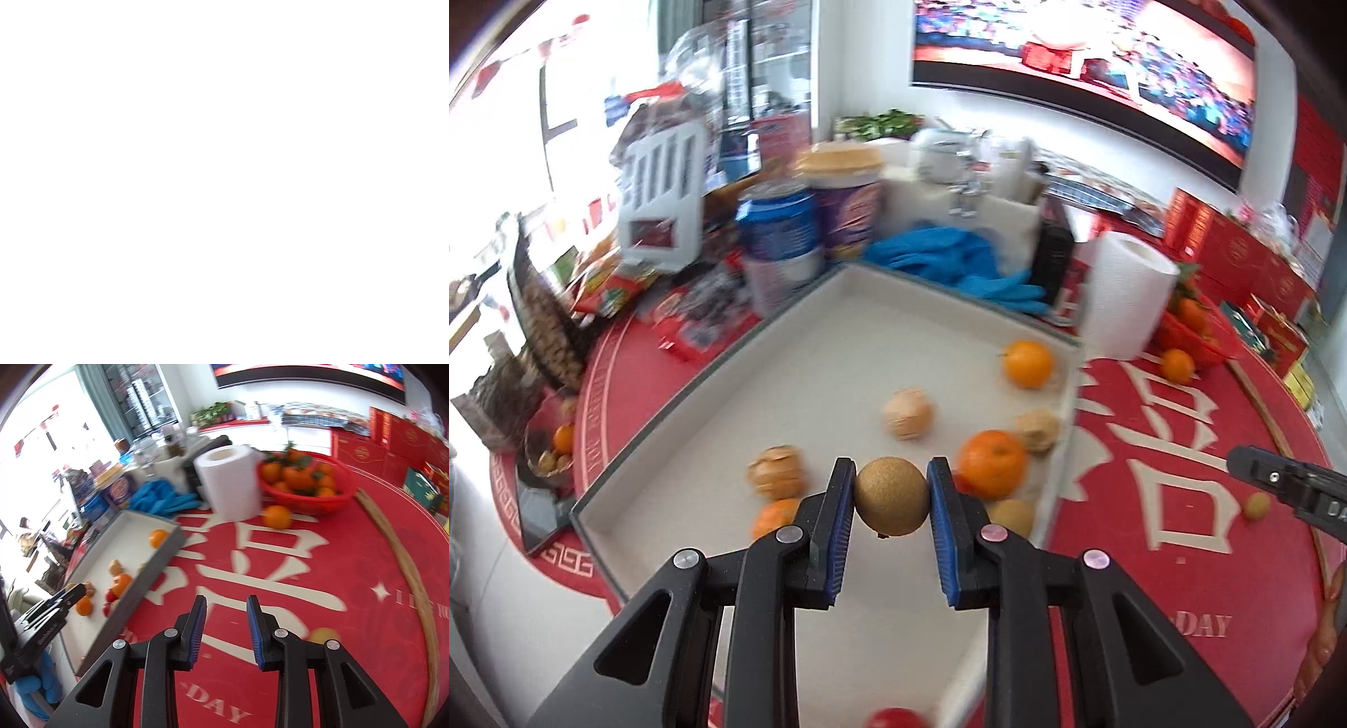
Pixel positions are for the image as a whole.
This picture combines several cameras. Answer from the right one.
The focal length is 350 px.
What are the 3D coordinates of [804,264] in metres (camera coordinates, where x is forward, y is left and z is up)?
(0.248, 0.065, 0.089)

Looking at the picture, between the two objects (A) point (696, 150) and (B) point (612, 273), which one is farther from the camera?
(B) point (612, 273)

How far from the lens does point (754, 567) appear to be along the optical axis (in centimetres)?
6.4

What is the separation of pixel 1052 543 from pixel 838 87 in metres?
2.234

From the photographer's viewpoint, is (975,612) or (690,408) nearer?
(975,612)

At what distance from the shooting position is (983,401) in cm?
22.7

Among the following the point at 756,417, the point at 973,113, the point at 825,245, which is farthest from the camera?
the point at 973,113

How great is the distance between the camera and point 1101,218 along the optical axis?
1164 millimetres

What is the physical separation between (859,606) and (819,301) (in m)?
0.220

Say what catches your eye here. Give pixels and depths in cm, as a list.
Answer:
- grey-rimmed white tray (809,348): 25.5 cm
- round brown fruit (891,496): 10.4 cm

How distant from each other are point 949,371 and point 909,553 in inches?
5.22

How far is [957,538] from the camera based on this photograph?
0.079m

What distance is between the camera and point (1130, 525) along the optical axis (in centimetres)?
16.4

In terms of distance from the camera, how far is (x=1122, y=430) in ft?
0.710

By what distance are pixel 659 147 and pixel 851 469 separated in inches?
12.71

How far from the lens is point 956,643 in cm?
12.4

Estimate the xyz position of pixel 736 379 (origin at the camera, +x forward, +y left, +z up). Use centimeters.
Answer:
(21.6, 10.3, 0.1)

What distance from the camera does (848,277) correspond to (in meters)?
0.290
